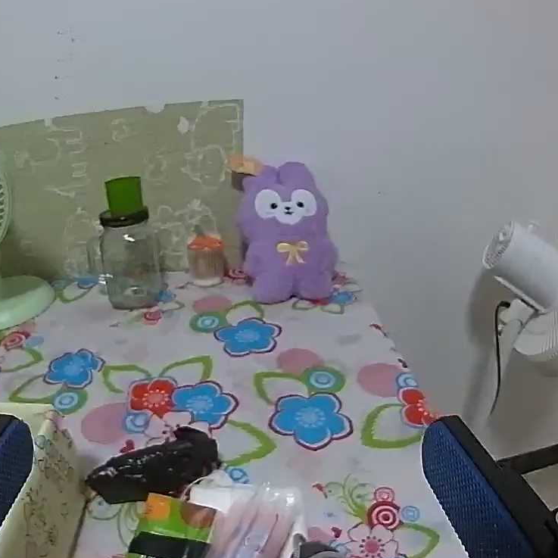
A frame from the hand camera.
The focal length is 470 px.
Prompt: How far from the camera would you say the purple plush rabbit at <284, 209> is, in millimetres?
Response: roughly 680 millimetres

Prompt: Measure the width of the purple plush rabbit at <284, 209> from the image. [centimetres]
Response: roughly 12.2 centimetres

